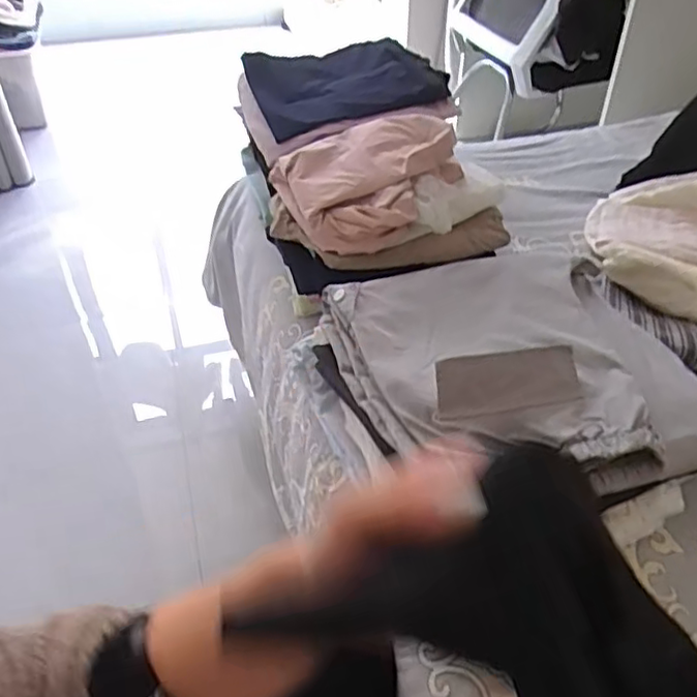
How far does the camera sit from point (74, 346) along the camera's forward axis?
174.0 centimetres

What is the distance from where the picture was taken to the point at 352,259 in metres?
0.815

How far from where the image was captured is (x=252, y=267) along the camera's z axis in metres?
1.097

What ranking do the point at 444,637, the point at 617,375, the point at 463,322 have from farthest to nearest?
the point at 463,322 → the point at 617,375 → the point at 444,637

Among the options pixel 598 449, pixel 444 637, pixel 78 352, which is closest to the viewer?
pixel 444 637

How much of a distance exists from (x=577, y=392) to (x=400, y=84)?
608mm

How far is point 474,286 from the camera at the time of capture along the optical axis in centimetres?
74.4

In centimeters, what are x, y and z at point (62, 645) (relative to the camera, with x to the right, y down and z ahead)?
(-14.8, 15.4, 34.2)

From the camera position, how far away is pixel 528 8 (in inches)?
80.88

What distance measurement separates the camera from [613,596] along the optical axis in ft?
1.150

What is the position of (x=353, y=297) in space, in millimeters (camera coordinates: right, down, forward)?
(5, -55, 713)

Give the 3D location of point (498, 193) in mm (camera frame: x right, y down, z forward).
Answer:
(196, -201, 856)

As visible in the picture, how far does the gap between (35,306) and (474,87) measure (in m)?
1.556

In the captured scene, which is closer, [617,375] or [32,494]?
[617,375]

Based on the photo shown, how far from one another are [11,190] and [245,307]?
1574 mm

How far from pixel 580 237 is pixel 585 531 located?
85.5cm

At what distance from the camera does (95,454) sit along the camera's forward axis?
6.076 feet

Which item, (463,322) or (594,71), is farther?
(594,71)

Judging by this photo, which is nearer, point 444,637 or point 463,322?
point 444,637

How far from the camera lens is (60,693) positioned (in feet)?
1.047

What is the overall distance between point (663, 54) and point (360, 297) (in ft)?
4.815

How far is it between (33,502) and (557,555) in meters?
1.884

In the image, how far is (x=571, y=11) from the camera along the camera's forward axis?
172.5cm
